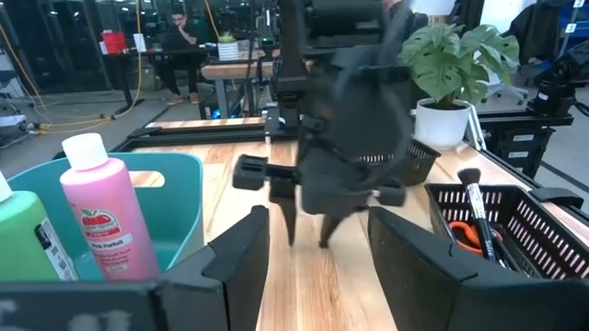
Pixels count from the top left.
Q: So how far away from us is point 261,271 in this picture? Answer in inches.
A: The distance between the lens and point 261,271 is 3.5 in.
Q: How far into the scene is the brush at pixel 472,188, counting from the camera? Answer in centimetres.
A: The estimated depth of the brush at pixel 472,188 from the camera is 34.8 cm.
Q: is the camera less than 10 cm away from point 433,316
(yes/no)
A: Yes.
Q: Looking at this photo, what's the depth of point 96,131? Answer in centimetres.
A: The z-distance from the camera to point 96,131 is 325.6 cm.
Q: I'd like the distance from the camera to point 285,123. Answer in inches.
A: Seen from the camera, point 285,123 lies at a depth of 26.5 in.
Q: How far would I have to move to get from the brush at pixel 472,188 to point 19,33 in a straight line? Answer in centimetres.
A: The straight-line distance between the brush at pixel 472,188 and point 19,33 is 564.0 cm.
